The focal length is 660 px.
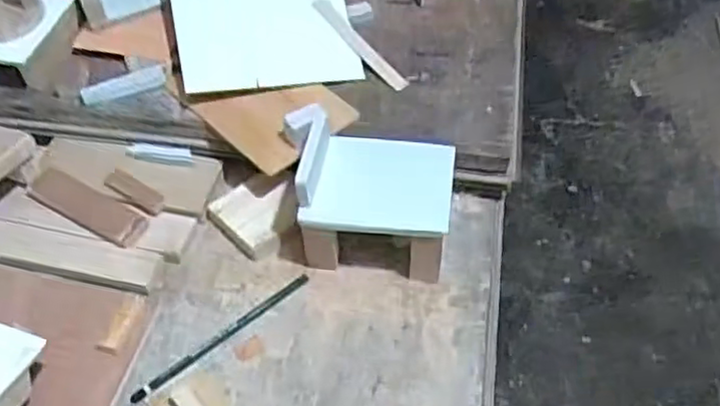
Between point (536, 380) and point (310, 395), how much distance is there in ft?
3.068

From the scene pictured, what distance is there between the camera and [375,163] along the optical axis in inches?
21.92

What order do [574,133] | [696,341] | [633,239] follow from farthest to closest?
1. [574,133]
2. [633,239]
3. [696,341]

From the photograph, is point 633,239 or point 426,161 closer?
point 426,161

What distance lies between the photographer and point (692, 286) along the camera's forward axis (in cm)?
144.2

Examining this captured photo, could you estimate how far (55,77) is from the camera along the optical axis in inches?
24.36

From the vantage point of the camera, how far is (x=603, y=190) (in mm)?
1645

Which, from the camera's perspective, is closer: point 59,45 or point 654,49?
point 59,45

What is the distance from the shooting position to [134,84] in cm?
62.7

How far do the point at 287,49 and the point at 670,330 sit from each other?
1.117 m

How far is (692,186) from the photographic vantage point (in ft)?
5.233

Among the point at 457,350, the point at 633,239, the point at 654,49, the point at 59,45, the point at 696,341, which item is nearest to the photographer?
the point at 457,350

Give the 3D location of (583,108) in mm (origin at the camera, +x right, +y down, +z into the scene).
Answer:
(609, -257, 1793)

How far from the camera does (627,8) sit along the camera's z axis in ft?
6.886

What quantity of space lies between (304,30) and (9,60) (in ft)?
0.884

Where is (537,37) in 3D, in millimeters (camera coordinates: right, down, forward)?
(533, -496, 1986)

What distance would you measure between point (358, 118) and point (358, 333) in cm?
19.3

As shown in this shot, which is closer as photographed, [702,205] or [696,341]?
[696,341]

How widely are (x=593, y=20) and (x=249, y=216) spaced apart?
1.797 m

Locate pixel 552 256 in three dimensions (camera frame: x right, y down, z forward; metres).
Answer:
(0.441, 0.122, 1.504)

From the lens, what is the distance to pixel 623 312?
1.408 meters

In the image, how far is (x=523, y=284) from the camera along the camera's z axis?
1.449 meters

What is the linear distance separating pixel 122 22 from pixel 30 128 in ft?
0.439
